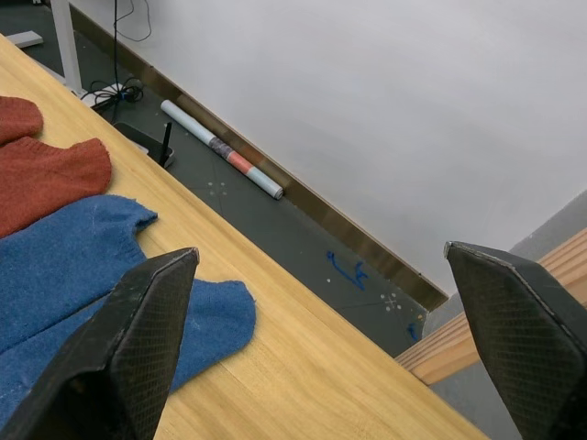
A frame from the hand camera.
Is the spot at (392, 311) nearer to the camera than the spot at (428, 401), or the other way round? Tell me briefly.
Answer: the spot at (428, 401)
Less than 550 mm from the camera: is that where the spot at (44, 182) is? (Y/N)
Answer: Y
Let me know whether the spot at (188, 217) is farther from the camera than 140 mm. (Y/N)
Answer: Y
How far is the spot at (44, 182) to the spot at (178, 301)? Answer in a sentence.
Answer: It's about 283 mm.
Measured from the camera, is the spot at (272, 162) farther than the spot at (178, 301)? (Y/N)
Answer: Y
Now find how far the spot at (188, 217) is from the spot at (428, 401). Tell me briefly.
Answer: approx 258 mm
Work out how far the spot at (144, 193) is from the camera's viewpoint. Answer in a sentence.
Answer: It's 331 mm away.
